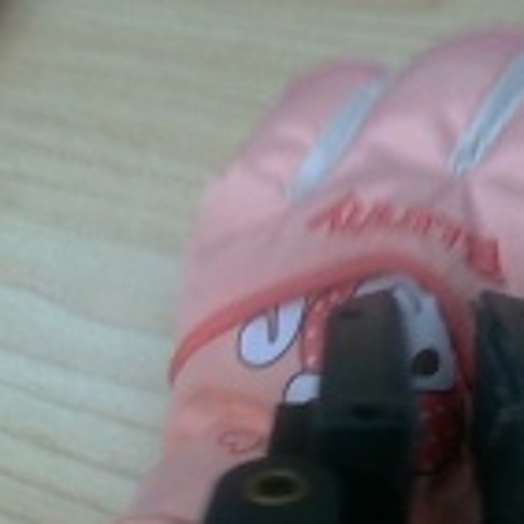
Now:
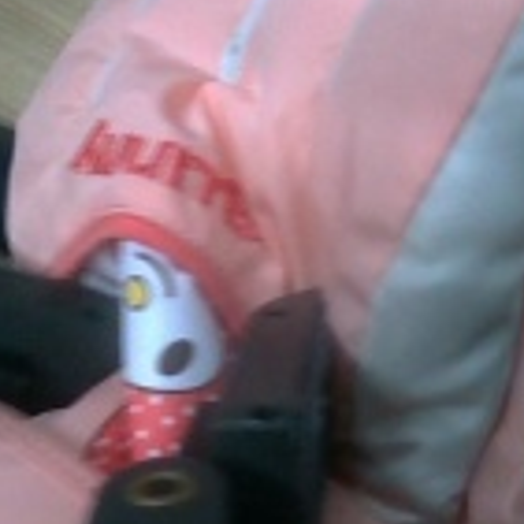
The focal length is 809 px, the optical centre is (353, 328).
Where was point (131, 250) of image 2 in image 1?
moved
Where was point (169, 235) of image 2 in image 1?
moved
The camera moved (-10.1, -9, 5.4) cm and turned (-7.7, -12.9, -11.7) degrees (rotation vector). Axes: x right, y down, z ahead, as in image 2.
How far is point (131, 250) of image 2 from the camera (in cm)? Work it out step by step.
In image 1: it moved, so can't triangulate
Depth by eye ≈ 9.3 cm
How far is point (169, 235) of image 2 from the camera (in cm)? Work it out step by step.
In image 1: it moved, so can't triangulate
Depth by eye ≈ 9.2 cm
